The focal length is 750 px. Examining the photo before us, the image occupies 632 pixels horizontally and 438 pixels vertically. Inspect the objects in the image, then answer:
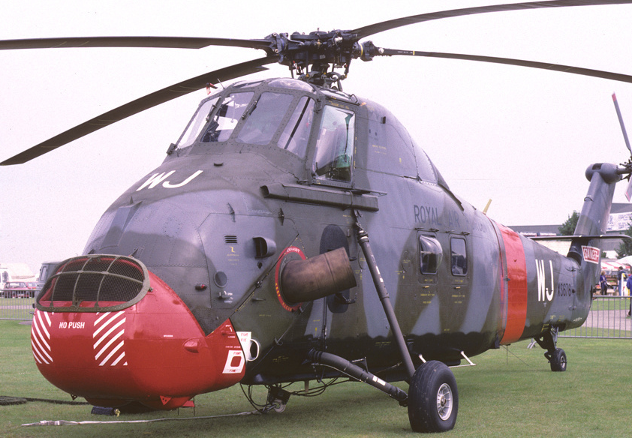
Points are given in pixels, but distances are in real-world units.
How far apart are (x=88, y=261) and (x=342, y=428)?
12.6 ft

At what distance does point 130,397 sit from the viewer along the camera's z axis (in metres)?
7.10

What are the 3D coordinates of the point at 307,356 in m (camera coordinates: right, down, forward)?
(-0.10, 1.58, 8.60)

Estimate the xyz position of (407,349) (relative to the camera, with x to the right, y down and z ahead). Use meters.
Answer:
(1.10, 1.59, 9.05)

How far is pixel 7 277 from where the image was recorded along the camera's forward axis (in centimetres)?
7458

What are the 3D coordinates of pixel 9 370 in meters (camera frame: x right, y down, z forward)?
(-6.26, 3.09, 15.34)

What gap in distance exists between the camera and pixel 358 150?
9.71 meters

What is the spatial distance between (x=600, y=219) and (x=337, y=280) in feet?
34.8

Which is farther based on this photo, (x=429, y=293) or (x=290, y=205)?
(x=429, y=293)

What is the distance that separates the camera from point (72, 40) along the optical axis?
778 centimetres

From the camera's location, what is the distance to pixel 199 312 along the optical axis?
7.36 m

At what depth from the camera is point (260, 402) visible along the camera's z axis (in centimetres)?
1160

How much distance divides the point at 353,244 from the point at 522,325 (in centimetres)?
534

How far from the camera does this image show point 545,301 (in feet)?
45.8

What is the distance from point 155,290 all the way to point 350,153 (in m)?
3.50

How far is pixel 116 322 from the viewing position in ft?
22.5

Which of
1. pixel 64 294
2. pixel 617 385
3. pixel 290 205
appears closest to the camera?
pixel 64 294

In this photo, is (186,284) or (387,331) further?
(387,331)

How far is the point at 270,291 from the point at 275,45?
3.60m

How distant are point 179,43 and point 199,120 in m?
1.17

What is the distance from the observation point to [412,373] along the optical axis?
28.8 ft

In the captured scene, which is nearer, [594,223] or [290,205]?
[290,205]

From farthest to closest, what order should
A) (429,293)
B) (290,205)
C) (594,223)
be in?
(594,223), (429,293), (290,205)
